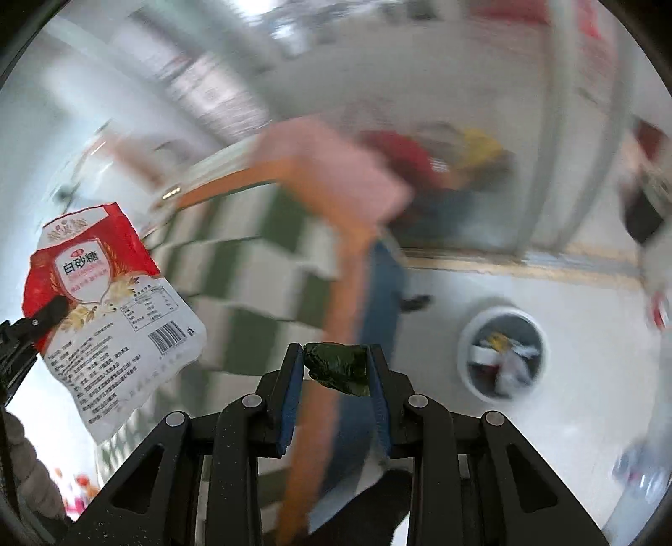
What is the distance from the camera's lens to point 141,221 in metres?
0.41

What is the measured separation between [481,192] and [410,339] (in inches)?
21.82

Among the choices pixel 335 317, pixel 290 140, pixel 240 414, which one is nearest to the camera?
pixel 240 414

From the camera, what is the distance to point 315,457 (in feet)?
1.13

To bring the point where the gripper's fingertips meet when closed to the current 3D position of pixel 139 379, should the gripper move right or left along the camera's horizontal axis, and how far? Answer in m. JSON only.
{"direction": "left", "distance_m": 0.140}

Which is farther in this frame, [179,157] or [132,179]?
[179,157]

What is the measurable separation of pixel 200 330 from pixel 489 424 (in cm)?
21.2

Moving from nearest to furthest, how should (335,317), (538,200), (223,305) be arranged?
(223,305)
(335,317)
(538,200)

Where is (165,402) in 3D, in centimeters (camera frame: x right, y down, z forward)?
(-22.3, 15.4, 27.0)

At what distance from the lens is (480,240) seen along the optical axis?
2.521 ft

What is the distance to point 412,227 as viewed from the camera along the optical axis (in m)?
0.82

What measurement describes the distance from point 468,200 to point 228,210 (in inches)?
22.74

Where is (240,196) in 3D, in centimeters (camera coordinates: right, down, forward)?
(-11.5, -11.1, 29.4)

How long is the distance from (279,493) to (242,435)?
0.36 m

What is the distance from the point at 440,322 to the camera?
85.6cm

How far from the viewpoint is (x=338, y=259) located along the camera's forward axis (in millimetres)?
376

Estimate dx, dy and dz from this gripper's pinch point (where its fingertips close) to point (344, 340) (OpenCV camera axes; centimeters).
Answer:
(1.6, 4.6, 26.7)

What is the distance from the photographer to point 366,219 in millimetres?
410

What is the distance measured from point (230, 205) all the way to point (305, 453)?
1.191 feet

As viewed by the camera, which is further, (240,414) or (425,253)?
(425,253)

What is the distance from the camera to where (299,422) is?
0.33 metres

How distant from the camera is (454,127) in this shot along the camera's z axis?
1.253 ft

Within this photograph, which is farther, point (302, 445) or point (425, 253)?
point (425, 253)

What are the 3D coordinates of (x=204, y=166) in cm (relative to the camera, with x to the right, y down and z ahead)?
(-23.4, -21.8, 39.9)

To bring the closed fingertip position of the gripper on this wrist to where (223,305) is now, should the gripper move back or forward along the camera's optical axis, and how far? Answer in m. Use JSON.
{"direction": "forward", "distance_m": 0.122}

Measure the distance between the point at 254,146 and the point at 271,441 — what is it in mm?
366

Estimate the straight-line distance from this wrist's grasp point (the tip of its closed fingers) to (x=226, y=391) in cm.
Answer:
17.4
